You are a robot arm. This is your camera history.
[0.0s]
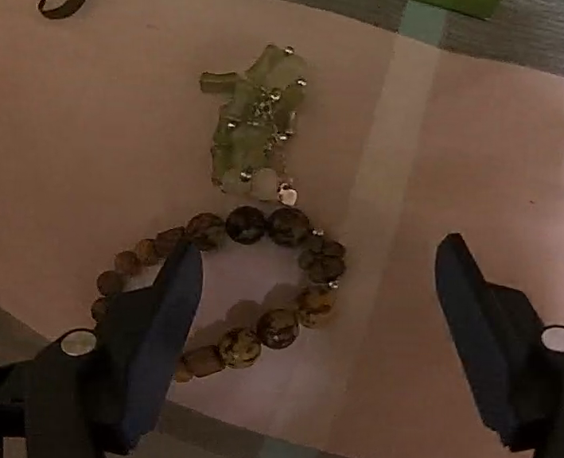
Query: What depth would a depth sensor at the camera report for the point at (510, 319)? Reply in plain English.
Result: The estimated depth of the point at (510, 319) from the camera is 84 mm.
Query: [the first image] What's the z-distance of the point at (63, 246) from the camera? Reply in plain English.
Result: The point at (63, 246) sits 146 mm from the camera.
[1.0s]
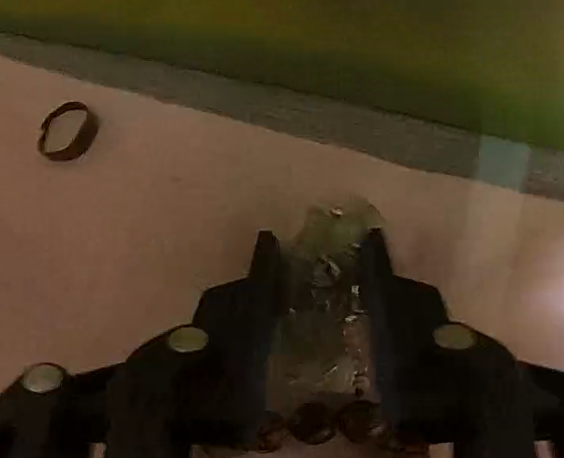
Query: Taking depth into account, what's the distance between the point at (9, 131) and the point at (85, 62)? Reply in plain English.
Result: In the real scene, the point at (9, 131) and the point at (85, 62) are separated by 37 mm, point to point.
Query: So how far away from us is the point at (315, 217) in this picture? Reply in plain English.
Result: In this image, the depth of the point at (315, 217) is roughly 128 mm.
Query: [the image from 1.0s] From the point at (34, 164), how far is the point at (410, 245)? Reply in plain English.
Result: The distance from the point at (34, 164) to the point at (410, 245) is 119 mm.
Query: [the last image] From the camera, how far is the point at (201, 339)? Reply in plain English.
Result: The z-distance from the camera to the point at (201, 339) is 84 mm.
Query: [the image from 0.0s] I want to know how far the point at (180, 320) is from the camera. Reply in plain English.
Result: Measured from the camera, the point at (180, 320) is 103 mm away.
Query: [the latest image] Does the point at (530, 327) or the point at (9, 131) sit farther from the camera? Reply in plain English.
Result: Of the point at (530, 327) and the point at (9, 131), the one farther from the camera is the point at (9, 131).
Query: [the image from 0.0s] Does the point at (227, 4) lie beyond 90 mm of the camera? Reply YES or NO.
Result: YES
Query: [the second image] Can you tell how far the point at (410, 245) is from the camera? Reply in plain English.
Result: Seen from the camera, the point at (410, 245) lies at a depth of 127 mm.
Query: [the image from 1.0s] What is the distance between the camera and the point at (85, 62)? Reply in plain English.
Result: The point at (85, 62) has a depth from the camera of 154 mm.
